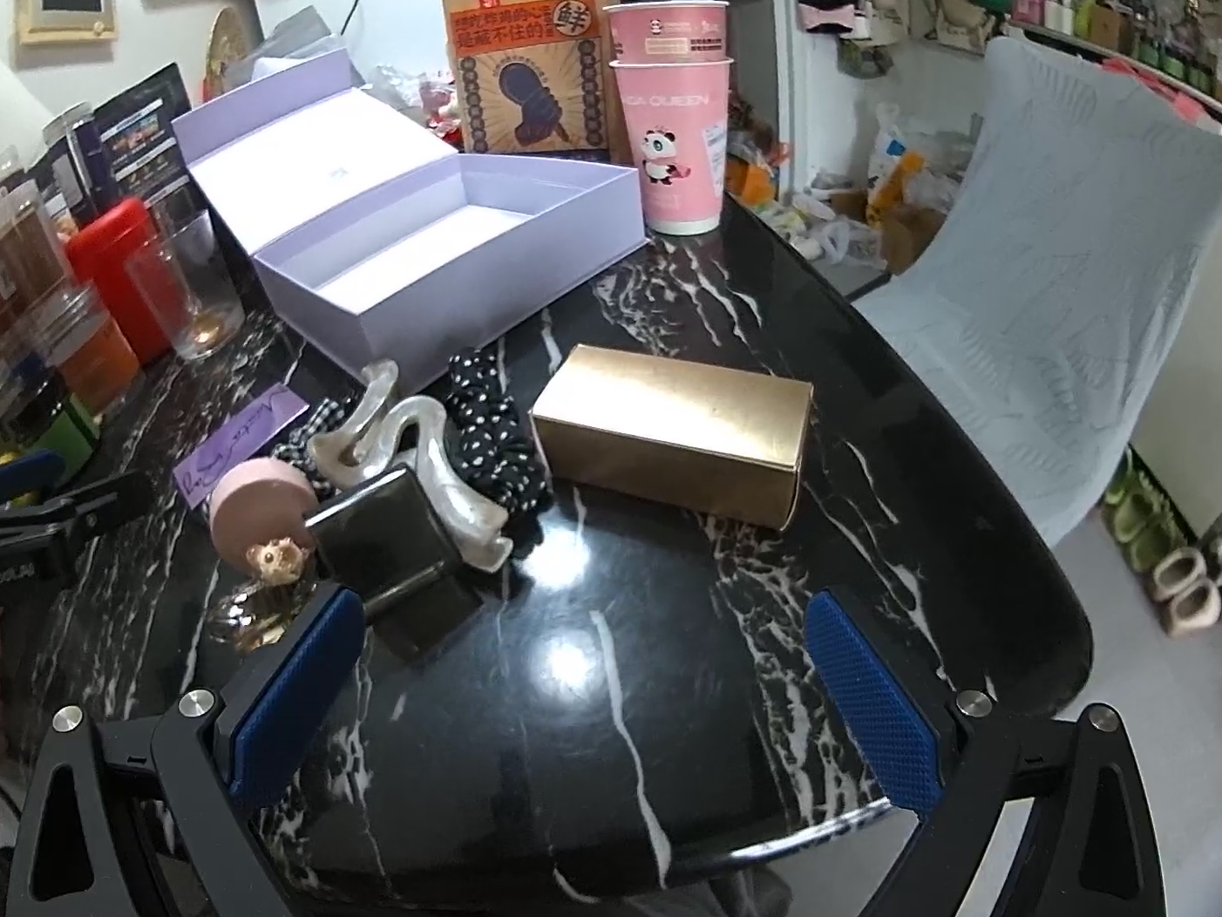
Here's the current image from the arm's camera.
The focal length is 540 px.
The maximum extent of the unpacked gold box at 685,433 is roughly 9.7 centimeters.
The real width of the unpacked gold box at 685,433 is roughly 5.4 centimeters.
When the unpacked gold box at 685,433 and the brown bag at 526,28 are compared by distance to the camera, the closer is the unpacked gold box.
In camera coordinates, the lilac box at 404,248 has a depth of 42.8 centimeters.
